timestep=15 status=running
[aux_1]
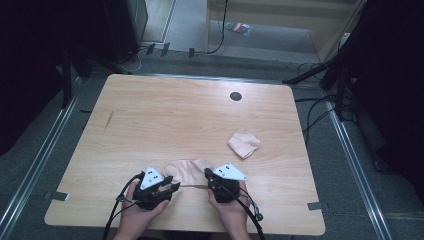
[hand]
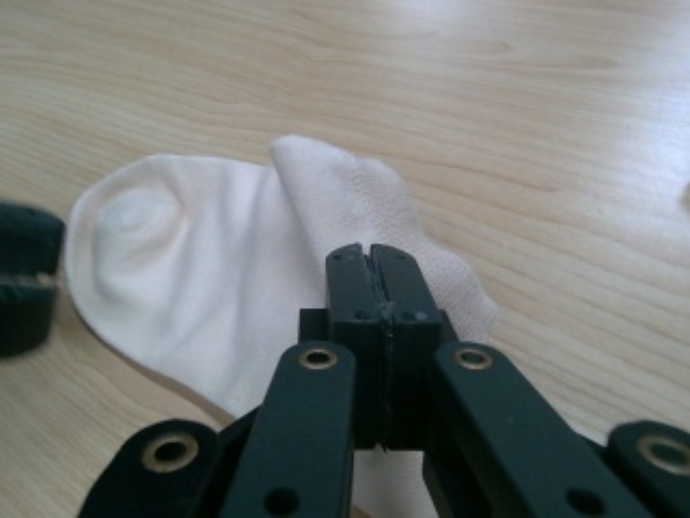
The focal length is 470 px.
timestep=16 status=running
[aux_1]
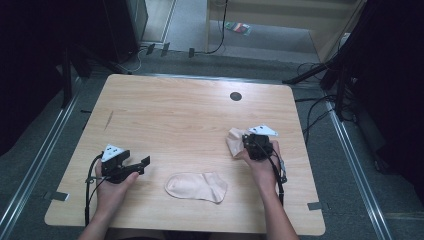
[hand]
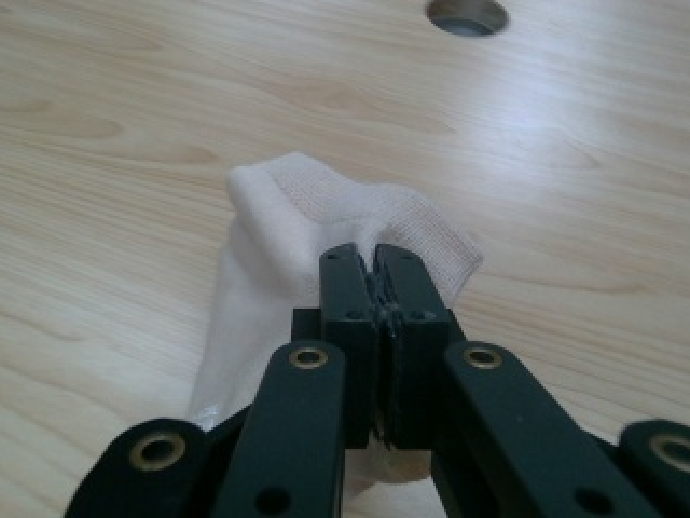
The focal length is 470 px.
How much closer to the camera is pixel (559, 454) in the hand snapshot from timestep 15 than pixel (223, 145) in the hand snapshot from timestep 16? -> 15.9 cm
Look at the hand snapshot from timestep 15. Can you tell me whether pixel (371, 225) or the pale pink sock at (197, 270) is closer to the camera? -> Pixel (371, 225)
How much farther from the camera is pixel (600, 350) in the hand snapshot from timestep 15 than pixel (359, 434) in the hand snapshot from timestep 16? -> 6.2 cm
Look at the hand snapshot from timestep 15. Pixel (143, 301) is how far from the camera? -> 16.3 cm
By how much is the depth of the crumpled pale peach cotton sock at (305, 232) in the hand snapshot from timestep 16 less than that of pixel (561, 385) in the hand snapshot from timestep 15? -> 2.8 cm
